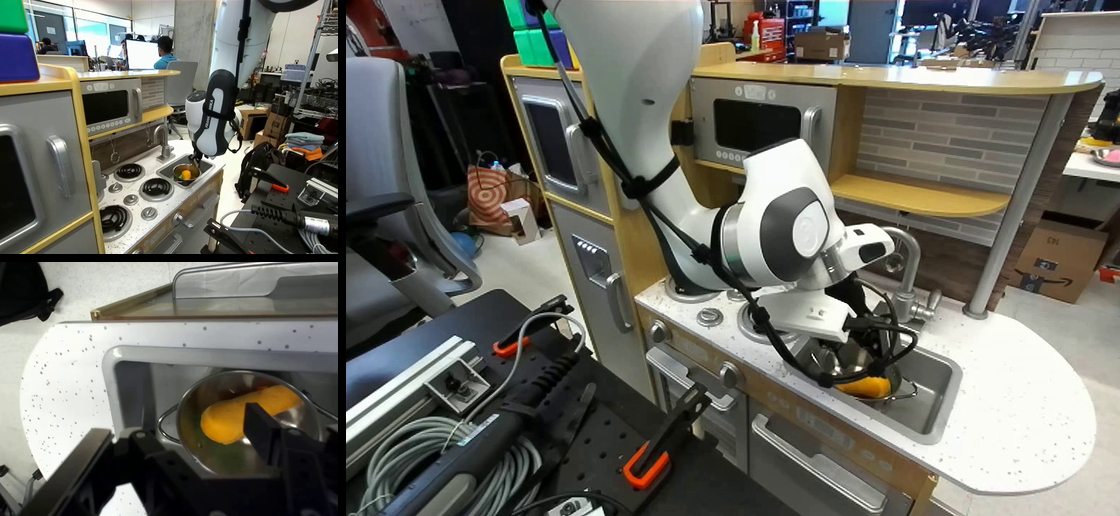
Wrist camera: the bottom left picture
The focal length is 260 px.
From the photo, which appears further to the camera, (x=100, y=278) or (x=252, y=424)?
(x=100, y=278)

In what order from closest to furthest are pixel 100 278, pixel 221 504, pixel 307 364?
pixel 221 504
pixel 307 364
pixel 100 278

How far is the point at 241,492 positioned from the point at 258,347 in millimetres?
148

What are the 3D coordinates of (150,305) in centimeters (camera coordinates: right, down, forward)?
(-2.4, -10.9, 33.7)

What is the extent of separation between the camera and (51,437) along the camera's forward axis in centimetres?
37.2

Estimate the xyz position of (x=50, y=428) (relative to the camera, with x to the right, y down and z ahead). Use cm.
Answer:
(-17.1, 5.7, 36.5)

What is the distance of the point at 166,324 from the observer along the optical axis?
22.9 centimetres

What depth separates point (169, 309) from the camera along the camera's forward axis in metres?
0.29

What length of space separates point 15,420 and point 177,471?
5.795ft

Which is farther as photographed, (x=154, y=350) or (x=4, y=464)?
(x=4, y=464)

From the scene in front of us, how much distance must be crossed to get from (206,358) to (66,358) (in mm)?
163

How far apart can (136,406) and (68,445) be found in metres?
0.13

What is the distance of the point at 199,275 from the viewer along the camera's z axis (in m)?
0.37

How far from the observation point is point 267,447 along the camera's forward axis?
0.13 metres

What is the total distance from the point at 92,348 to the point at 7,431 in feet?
5.65

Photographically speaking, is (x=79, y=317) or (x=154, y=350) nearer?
(x=154, y=350)

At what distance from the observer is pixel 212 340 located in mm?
221

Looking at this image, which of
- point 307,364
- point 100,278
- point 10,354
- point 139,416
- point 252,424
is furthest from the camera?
point 10,354

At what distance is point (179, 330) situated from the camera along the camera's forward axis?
0.23 metres

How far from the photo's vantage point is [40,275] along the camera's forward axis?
3.229 ft

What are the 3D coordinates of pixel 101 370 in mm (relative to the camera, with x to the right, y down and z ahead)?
(-74, -20, 281)

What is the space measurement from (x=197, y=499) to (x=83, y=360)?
0.793 feet

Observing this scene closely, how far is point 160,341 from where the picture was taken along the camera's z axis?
23.9 centimetres
